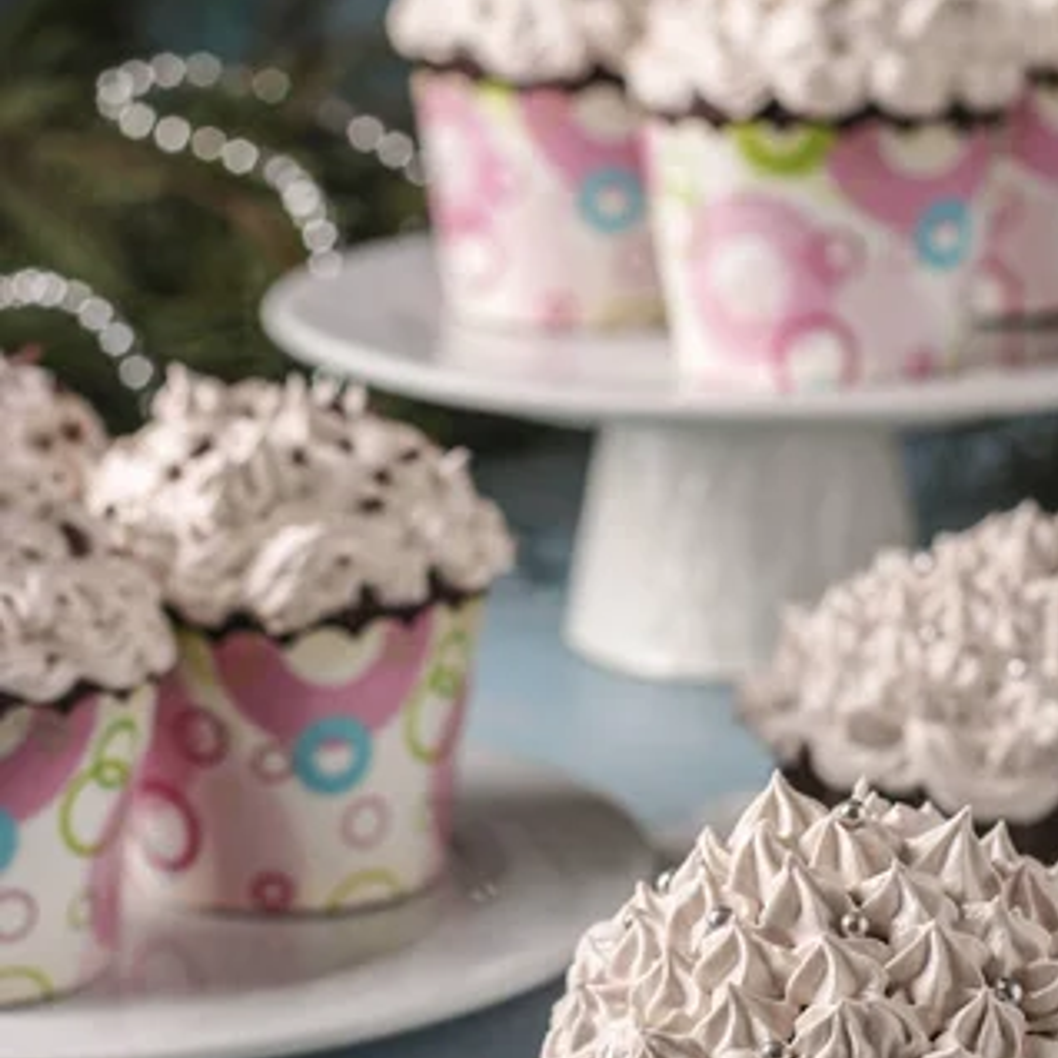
Which one is less deep in the scene, the white cake stand @ (716,450) or the cupcake on white plate @ (304,640)? Measured from the camera, the closer of the white cake stand @ (716,450) and the cupcake on white plate @ (304,640) is the cupcake on white plate.
Which one is less deep in the scene, the spot at (1053,816) or the spot at (417,28)? Measured from the camera, the closer of the spot at (1053,816) and the spot at (417,28) is the spot at (1053,816).
What depth does the camera see the patterned cupcake liner @ (307,763) at (millimeters)? The patterned cupcake liner @ (307,763) appears at a camera distance of 966 millimetres.
how far the cupcake on white plate @ (304,640) from the spot at (191,527)
Use millimeters. As the crow flies, the cupcake on white plate @ (304,640) to the spot at (191,527) is 27 millimetres.
how far away is the spot at (191,527) from the camera in this shot
Use millimeters. From the viewpoint of this photo, the spot at (191,527) is 955 millimetres away.
What's the distance to the spot at (953,720) from the camera position (millimeters)? The spot at (953,720) appears at a camera distance of 942 millimetres.
